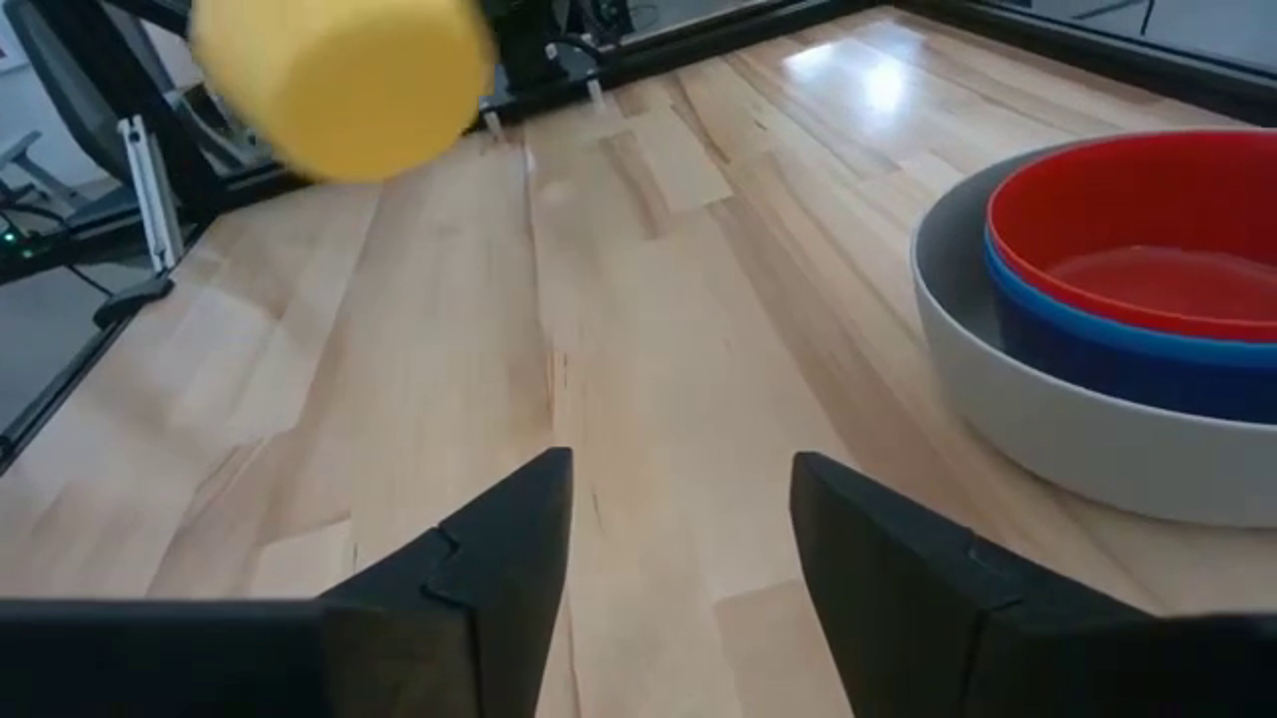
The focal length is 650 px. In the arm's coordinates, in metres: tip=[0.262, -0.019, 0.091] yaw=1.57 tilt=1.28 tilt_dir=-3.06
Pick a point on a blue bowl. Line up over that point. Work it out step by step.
Blue bowl: at (1118, 330)
Where the gripper would land: below the picture
Offset right in the picture ≈ 0.109 m
Offset up in the picture ≈ 0.063 m
Picture right, in the arm's axes = (cos(yaw), sin(yaw)) = (cos(1.57), sin(1.57)) = (0.001, 1.000)
Picture up, in the arm's axes = (-sin(yaw), cos(yaw)) = (-1.000, 0.001)
Move = offset right × picture right + offset up × picture up = 0.109 × (0.001, 1.000) + 0.063 × (-1.000, 0.001) = (-0.063, 0.109) m
Target = tip + move = (0.262, -0.019) + (-0.063, 0.109) = (0.199, 0.090) m
Distance to move = √((-0.063)² + 0.109²) = 0.126 m
Lined up before the move (within 0.02 m)? 0.126 ≥ 0.02, so no
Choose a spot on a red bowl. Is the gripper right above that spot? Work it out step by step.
Red bowl: at (1148, 230)
Where the gripper would land: below the picture
Offset right in the picture ≈ 0.166 m
Offset up in the picture ≈ 0.140 m
Picture right, in the arm's axes = (cos(yaw), sin(yaw)) = (cos(1.57), sin(1.57)) = (0.001, 1.000)
Picture up, in the arm's axes = (-sin(yaw), cos(yaw)) = (-1.000, 0.001)
Move = offset right × picture right + offset up × picture up = 0.166 × (0.001, 1.000) + 0.140 × (-1.000, 0.001) = (-0.140, 0.166) m
Target = tip + move = (0.262, -0.019) + (-0.140, 0.166) = (0.122, 0.147) m
Distance to move = √((-0.140)² + 0.166²) = 0.217 m
Lined up (within 0.02 m)? 0.217 ≥ 0.02, so no
